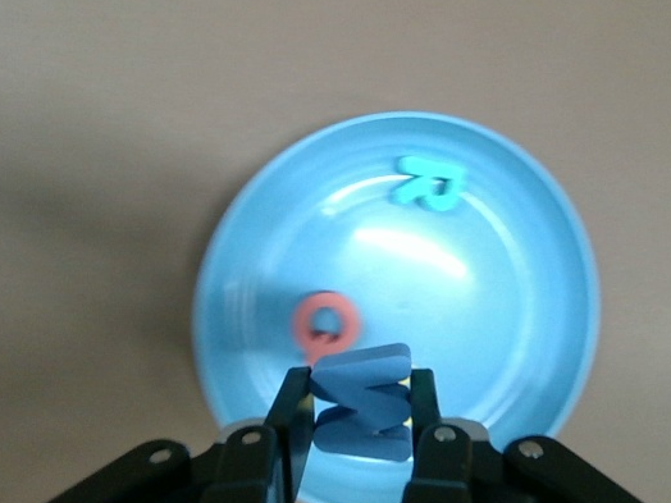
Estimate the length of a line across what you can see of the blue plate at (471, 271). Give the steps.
Physical size ≈ 19.3 cm
Opposite edges: (205, 259), (596, 291)
Apparent size = √((596 − 205)² + (291 − 259)²) = 392 px
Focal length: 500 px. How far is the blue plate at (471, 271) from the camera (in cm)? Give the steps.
Distance = focal length × physical size / apparent size = 500 × 19.3 / 392 = 24.6 cm
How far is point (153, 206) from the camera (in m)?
0.24
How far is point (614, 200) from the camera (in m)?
0.29
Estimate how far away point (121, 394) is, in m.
0.23
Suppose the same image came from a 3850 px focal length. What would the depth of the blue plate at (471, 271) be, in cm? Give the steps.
Distance = focal length × physical size / apparent size = 3850 × 19.3 / 392 = 189.6 cm
